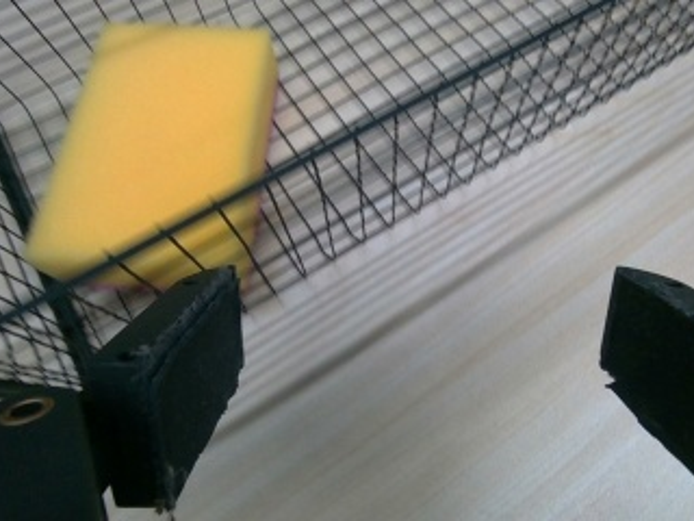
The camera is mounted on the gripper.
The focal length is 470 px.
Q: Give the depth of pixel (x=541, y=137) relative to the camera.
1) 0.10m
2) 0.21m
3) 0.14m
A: 2)
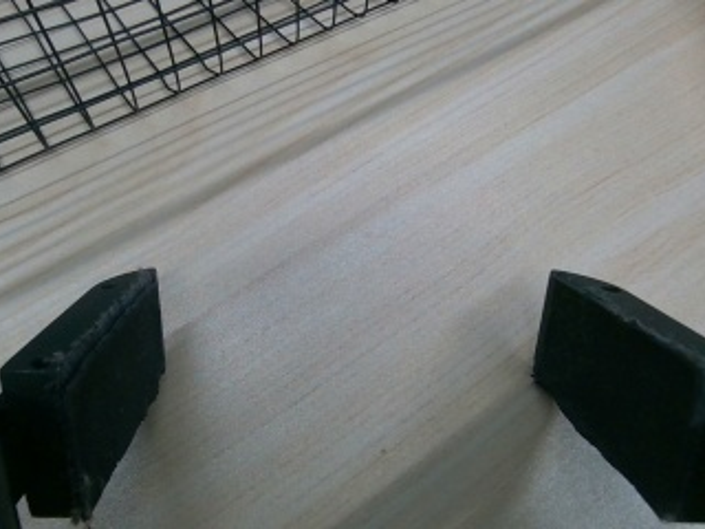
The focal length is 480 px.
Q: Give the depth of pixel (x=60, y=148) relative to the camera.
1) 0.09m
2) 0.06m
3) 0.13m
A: 3)
